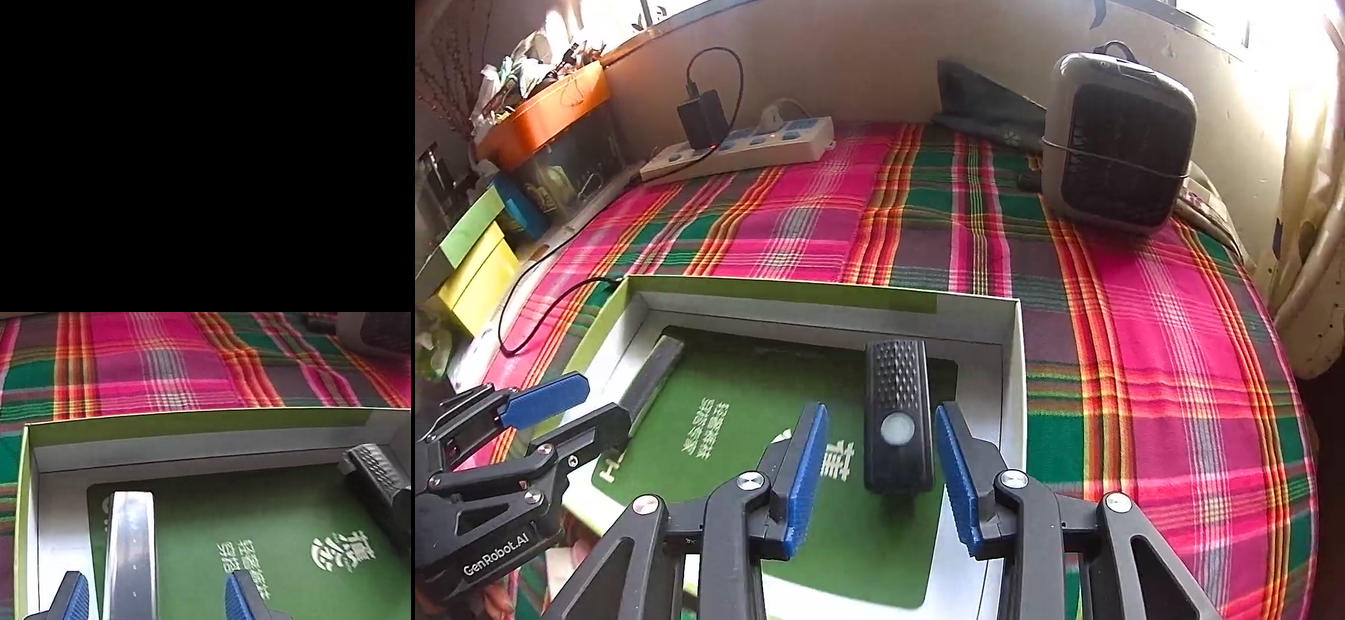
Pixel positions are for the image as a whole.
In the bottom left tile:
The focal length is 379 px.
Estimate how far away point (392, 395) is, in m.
0.283
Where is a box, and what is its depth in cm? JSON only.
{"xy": [389, 428], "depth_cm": 21.8}
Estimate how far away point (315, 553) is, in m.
0.177
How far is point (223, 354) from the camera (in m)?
0.286
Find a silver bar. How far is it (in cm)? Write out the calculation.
Position in the image: (131, 569)
Edge pixels: (106, 572), (156, 570)
Span in pixels = sqrt((156 - 106)^2 + (572 - 570)^2) = 50 px
Actual span: about 2.1 cm
Distance = focal length * actual span / span in pixels = 379 * 2.1 / 50 = 15.9 cm
